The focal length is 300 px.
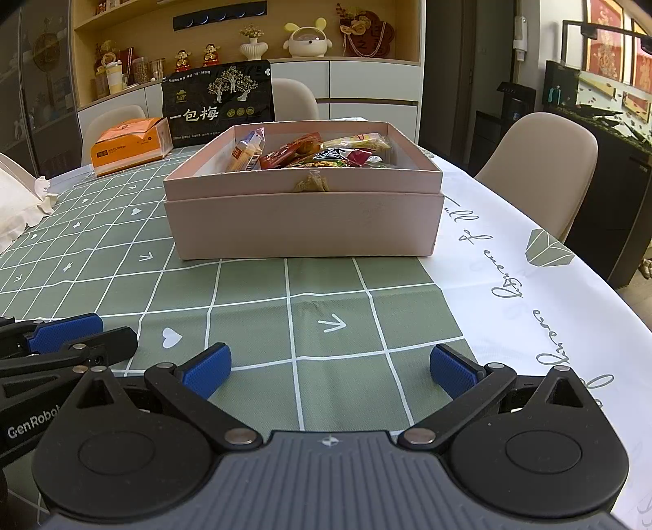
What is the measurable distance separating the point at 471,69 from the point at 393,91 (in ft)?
6.34

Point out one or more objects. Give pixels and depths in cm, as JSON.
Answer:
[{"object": "large black snack bag", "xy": [215, 104], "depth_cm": 48.8}, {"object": "orange tissue box", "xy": [130, 145], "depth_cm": 41.9}, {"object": "pink open box", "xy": [303, 222], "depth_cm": 20.0}]

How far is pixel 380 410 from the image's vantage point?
0.13 meters

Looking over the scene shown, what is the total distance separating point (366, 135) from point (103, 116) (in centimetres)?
133.0

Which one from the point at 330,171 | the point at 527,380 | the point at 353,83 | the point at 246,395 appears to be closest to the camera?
the point at 527,380

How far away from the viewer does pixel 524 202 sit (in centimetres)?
70.1

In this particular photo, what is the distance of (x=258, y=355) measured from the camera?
150mm

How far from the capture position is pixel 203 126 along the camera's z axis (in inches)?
19.90

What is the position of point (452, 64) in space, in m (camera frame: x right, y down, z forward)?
(1.164, -1.999, 2.203)

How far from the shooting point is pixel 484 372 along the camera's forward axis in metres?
0.09

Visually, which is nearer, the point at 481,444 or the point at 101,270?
the point at 481,444

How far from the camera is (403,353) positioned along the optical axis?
0.15 meters

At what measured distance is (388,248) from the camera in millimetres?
214

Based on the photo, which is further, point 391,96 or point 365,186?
point 391,96

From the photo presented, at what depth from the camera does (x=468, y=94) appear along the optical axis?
237.6 centimetres

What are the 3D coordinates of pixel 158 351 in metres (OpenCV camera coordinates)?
(-0.098, 0.044, 0.150)

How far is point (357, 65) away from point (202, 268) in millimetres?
1250

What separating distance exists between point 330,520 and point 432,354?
112 mm
